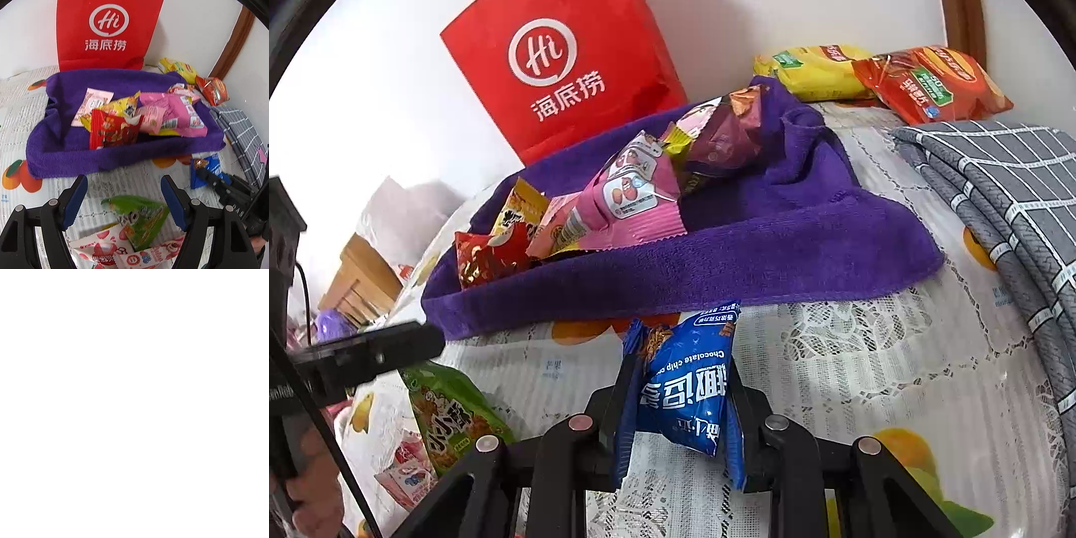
What is the depth value of the half-cut-off green packet at (x=143, y=217)?
0.115 m

Camera distance of the surface at (x=209, y=65)?
0.502 m

Where along the depth axis is the surface at (x=224, y=191), counting from the camera?
0.124 m

